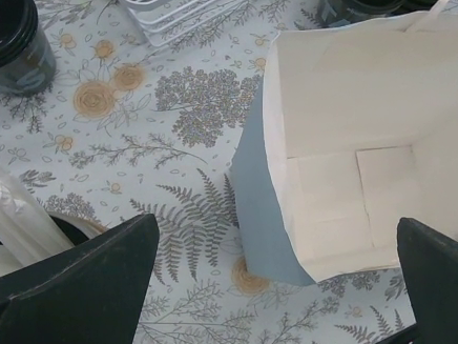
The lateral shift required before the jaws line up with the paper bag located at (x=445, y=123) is 0.16 m to the right.
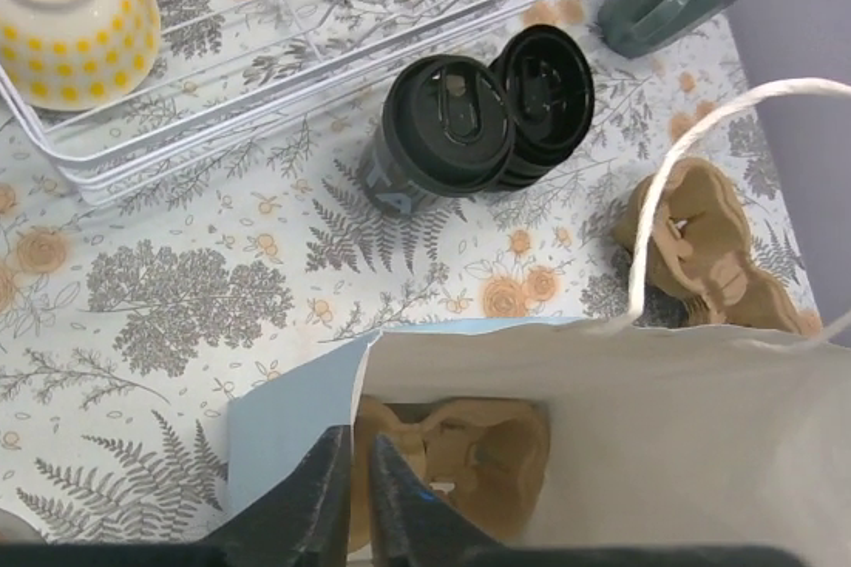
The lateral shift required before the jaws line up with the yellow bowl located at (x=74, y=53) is 0.16 m to the left.
